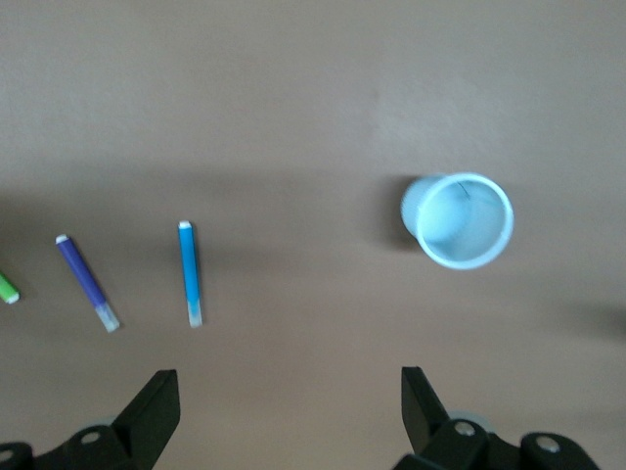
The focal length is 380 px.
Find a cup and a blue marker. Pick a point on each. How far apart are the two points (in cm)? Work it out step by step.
Cup: at (457, 214), depth ≈ 44.4 cm
Blue marker: at (66, 245), depth ≈ 45.7 cm
Gap in the image plane ≈ 47.2 cm
Depth gap = 45.7 - 44.4 = 1.3 cm
Distance = sqrt(gap in the image plane^2 + depth gap^2) = sqrt(47.2^2 + 1.3^2) = 47.2 cm
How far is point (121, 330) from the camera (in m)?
0.494
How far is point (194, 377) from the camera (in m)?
0.508
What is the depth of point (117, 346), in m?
0.500
